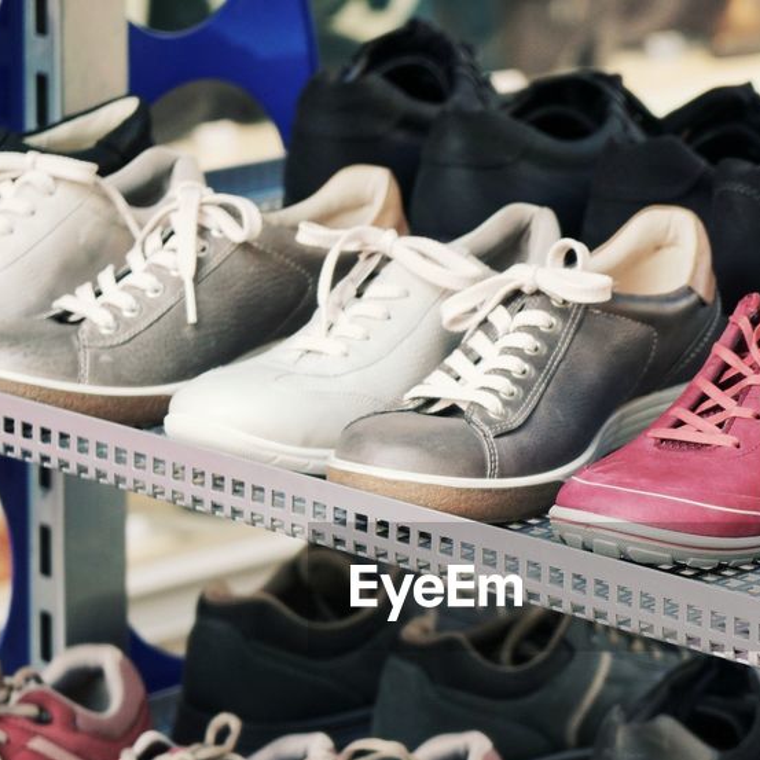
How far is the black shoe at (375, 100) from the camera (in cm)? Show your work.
Opposite edges: (435, 26), (287, 204)
Physical size across the view ≈ 21.0 cm
Size in pixels = √((435 - 287)² + (204 - 26)²) = 231 px
Focal length ≈ 2150 px
Distance from the camera = focal length × physical size / size in pixels = 2150 × 21.0 / 231 = 195.5 cm
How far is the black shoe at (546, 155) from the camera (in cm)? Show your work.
Opposite edges: (426, 139), (648, 133)
Physical size across the view ≈ 19.0 cm
Size in pixels = √((648 - 426)² + (139 - 133)²) = 222 px
Distance from the camera = focal length × physical size / size in pixels = 2150 × 19.0 / 222 = 184.0 cm
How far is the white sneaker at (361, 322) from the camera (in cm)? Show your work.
Opposite edges: (251, 459), (523, 204)
Physical size across the view ≈ 27.9 cm
Size in pixels = √((523 - 251)² + (459 - 204)²) = 373 px
Distance from the camera = focal length × physical size / size in pixels = 2150 × 27.9 / 373 = 160.8 cm
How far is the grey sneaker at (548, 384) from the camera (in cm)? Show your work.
Opposite edges: (374, 494), (701, 219)
Physical size across the view ≈ 30.3 cm
Size in pixels = √((701 - 374)² + (494 - 219)²) = 427 px
Distance from the camera = focal length × physical size / size in pixels = 2150 × 30.3 / 427 = 152.6 cm
